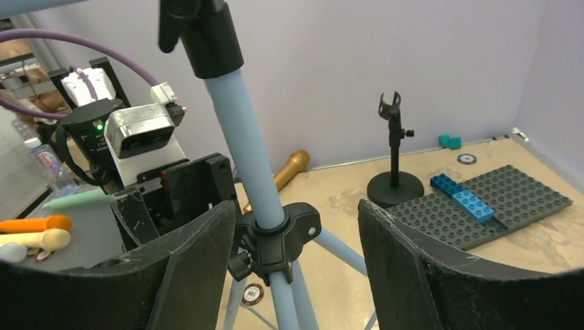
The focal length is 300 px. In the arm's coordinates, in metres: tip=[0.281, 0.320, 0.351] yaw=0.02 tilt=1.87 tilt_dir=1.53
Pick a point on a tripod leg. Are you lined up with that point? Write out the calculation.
Tripod leg: pixel (301, 293)
Going straight down, the gripper lands: below the image
Error right in the image ≈ -0.009 m
Error up in the image ≈ 0.019 m
Image right, in the arm's axes = (cos(yaw), sin(yaw)) = (cos(0.02), sin(0.02)) = (1.000, 0.020)
Image up, in the arm's axes = (-sin(yaw), cos(yaw)) = (-0.020, 1.000)
Move = error right * image right + error up * image up = -0.009 * (1.000, 0.020) + 0.019 * (-0.020, 1.000) = (-0.009, 0.019) m
Target = tip + move = (0.281, 0.320) + (-0.009, 0.019) = (0.272, 0.339) m
Length of the move = sqrt((-0.009)^2 + 0.019^2) = 0.021 m
Lined up (within 0.02 m)? 0.021 >= 0.02, so no
